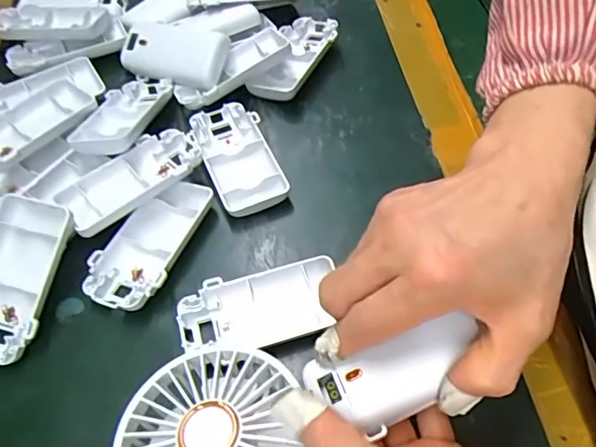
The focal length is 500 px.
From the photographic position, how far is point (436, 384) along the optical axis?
0.712ft

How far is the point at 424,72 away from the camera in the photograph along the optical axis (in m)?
0.409

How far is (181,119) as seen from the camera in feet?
1.338

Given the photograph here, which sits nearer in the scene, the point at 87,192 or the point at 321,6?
the point at 87,192

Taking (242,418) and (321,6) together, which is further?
(321,6)

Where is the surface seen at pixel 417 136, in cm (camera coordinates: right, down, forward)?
(8.8, -6.4, 37.0)

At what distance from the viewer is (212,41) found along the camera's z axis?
0.409 meters

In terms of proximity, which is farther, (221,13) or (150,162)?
(221,13)

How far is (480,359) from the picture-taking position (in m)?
0.198

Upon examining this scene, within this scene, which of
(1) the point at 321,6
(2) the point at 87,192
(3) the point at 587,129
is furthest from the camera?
(1) the point at 321,6

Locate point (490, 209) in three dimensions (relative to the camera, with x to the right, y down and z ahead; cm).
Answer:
(7.7, -0.5, 19.8)

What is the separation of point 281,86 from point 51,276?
0.220m

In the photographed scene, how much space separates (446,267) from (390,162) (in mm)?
188

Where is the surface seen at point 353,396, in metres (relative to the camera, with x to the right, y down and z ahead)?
(0.025, 0.078, 0.222)

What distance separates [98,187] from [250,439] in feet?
0.677

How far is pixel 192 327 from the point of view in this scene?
290mm

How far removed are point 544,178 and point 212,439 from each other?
0.178m

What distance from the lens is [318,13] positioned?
0.466m

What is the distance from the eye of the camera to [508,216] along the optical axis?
0.639 feet

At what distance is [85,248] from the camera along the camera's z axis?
1.030ft

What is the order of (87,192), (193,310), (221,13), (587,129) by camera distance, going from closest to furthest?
(587,129) < (193,310) < (87,192) < (221,13)

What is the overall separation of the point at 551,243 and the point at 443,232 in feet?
0.144

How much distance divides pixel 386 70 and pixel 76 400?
326mm
